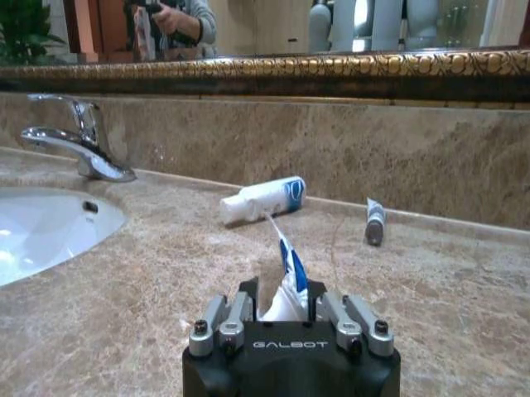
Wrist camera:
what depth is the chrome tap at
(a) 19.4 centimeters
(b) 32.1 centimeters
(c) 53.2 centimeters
c

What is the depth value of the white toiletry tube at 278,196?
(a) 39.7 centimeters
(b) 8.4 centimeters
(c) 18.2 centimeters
a

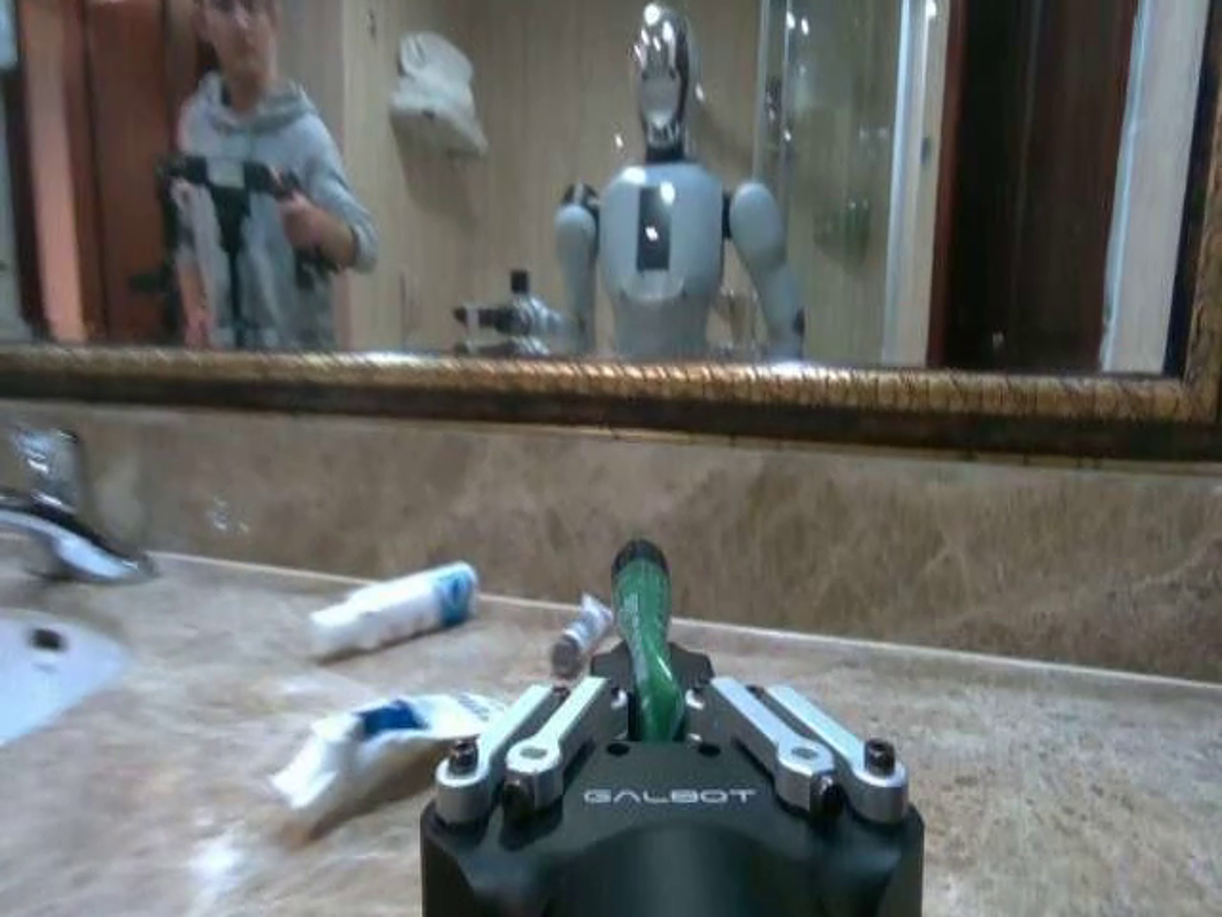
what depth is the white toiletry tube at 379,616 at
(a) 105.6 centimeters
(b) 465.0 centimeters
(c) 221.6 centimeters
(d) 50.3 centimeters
d

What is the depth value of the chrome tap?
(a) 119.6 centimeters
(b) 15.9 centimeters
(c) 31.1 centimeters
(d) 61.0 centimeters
d

